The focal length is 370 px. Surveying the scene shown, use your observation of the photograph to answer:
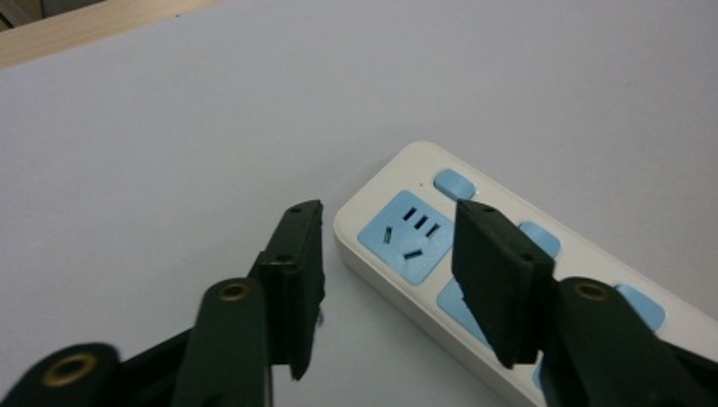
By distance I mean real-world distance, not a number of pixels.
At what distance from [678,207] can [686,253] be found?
0.027 m

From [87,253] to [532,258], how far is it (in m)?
0.218

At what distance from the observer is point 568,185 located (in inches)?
8.13

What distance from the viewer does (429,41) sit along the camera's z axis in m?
0.274

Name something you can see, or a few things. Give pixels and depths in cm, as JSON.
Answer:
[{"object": "strip", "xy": [497, 197], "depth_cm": 16.9}]

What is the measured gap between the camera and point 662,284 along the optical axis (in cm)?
17.7

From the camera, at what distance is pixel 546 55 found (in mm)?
263

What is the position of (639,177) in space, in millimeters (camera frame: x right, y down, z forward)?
(159, -15, 207)

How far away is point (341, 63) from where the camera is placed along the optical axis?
0.264 metres

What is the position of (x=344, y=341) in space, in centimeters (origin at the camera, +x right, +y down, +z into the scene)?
(-0.7, 6.3, 16.8)

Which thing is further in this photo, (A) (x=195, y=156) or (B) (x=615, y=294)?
(A) (x=195, y=156)

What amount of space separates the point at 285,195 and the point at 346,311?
2.93 inches

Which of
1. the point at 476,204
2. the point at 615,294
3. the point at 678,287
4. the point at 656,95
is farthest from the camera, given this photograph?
the point at 656,95

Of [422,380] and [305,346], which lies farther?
[422,380]

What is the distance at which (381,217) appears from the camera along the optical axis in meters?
0.166

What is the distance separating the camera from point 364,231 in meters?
0.163

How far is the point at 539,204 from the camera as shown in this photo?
0.659 feet

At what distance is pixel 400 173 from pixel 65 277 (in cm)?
18.1
